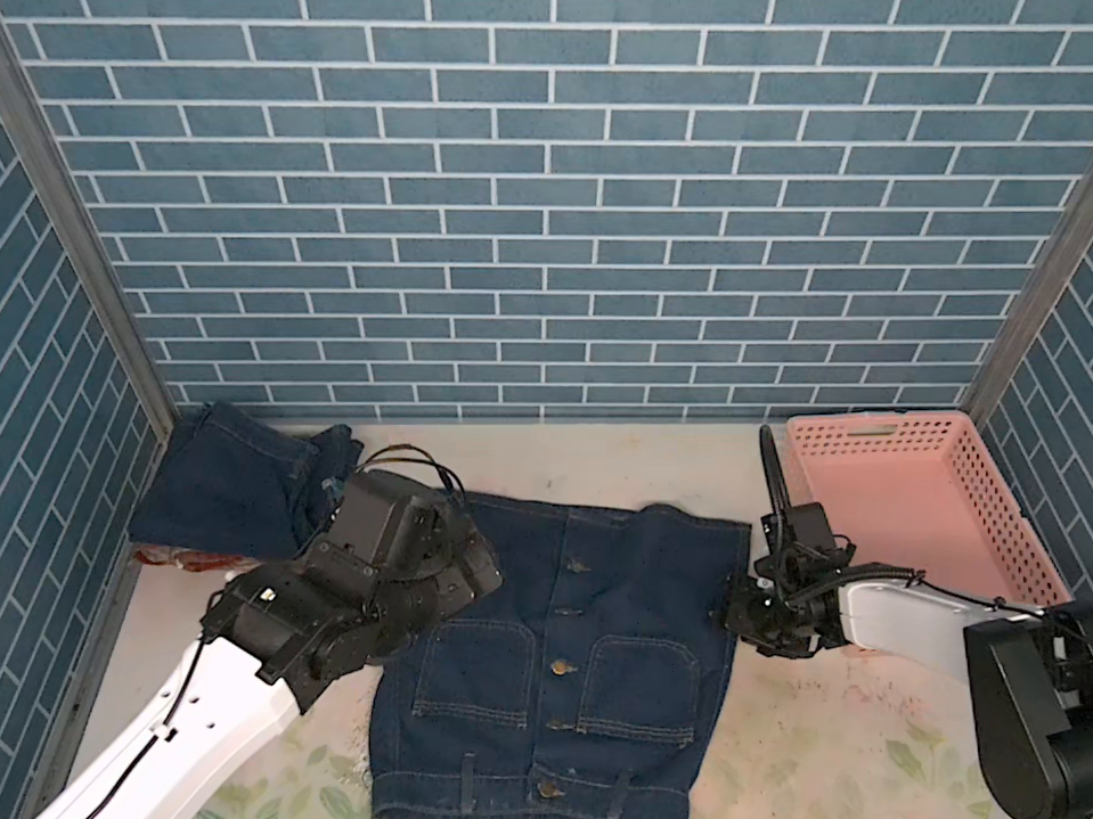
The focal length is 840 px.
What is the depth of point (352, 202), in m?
1.003
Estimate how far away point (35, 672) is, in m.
0.947
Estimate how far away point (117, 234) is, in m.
1.042
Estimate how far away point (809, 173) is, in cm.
98.3
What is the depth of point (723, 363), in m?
1.199
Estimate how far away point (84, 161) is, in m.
0.965
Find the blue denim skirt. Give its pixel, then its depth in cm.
(228, 483), 106.0 cm
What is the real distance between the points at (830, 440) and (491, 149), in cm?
59.7
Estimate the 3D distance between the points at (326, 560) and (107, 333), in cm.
75.4
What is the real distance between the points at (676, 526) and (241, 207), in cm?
67.0
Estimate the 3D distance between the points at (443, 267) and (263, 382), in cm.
34.3
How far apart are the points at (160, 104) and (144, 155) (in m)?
0.071
